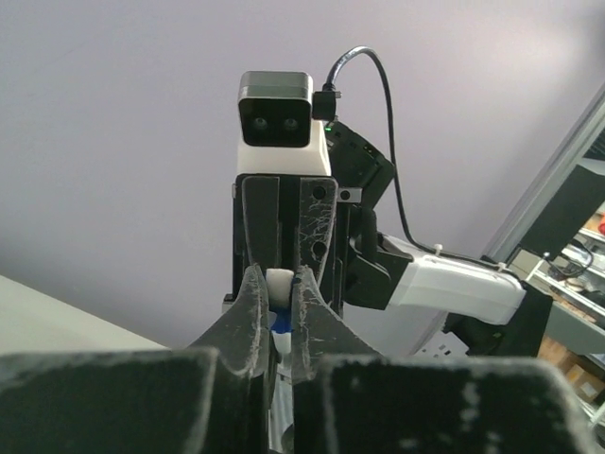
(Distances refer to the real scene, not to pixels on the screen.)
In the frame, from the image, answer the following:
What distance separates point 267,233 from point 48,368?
0.635 ft

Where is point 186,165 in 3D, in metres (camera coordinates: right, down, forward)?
(-0.200, -0.106, 0.691)

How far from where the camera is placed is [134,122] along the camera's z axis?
659mm

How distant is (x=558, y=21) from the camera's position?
707 millimetres

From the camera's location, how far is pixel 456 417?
0.102ft

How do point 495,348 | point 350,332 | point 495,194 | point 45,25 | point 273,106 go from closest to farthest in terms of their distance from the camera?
point 350,332, point 273,106, point 495,348, point 45,25, point 495,194

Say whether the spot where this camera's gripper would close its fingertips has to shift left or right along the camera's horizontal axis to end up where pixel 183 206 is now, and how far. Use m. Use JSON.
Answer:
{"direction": "left", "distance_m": 0.203}

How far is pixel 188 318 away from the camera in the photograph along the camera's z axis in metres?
0.767

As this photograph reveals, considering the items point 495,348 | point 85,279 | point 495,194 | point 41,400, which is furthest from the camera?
point 495,194

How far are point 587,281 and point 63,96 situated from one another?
182.94 inches

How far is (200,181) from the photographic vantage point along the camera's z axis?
2.302 feet

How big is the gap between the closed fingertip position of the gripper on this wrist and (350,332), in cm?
6.3

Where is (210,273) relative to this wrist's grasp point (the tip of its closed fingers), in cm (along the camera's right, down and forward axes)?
(-16.5, 6.9, 60.1)

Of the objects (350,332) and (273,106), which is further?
(273,106)

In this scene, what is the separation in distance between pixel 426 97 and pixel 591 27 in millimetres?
310

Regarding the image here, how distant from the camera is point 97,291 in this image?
2.380ft

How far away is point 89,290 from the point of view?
72.3cm

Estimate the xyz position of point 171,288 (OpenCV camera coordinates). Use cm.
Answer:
(-24.4, 11.3, 74.6)

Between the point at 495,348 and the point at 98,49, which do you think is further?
the point at 98,49

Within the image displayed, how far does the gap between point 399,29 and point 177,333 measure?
2.203ft

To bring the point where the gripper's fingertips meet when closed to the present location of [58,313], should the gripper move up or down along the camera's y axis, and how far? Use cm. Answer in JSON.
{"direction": "down", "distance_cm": 12.1}

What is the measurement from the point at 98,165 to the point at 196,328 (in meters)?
0.339

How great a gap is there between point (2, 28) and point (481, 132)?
802 millimetres

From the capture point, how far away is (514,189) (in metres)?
0.785

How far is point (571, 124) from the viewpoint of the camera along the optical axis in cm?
76.6

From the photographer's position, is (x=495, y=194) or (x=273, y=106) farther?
(x=495, y=194)

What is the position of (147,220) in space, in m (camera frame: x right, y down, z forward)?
(-0.274, -0.011, 0.706)
